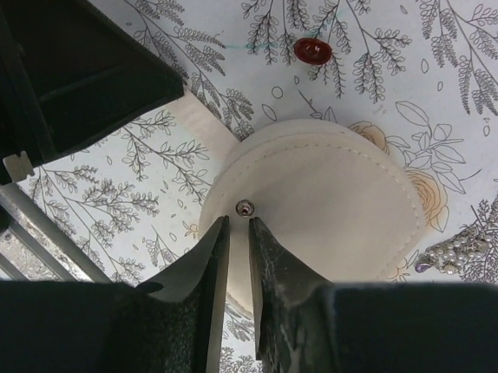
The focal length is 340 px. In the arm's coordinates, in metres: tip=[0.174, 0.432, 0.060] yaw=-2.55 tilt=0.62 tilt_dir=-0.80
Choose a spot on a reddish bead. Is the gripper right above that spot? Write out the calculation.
Reddish bead: at (314, 51)
Going straight down, the gripper lands at: (240, 223)
Offset right in the image ≈ 0.031 m
Offset up in the image ≈ 0.075 m
Image right, in the arm's axes = (cos(yaw), sin(yaw)) = (cos(-2.55), sin(-2.55)) = (-0.830, -0.558)
Image up, in the arm's axes = (-sin(yaw), cos(yaw)) = (0.558, -0.830)
Move = offset right * image right + offset up * image up = 0.031 * (-0.830, -0.558) + 0.075 * (0.558, -0.830) = (0.016, -0.080) m
New position = tip + move = (0.174, 0.432) + (0.016, -0.080) = (0.190, 0.352) m
Length of the move = sqrt(0.016^2 + (-0.080)^2) = 0.082 m
Lined up (within 0.02 m)? 0.082 >= 0.02, so no
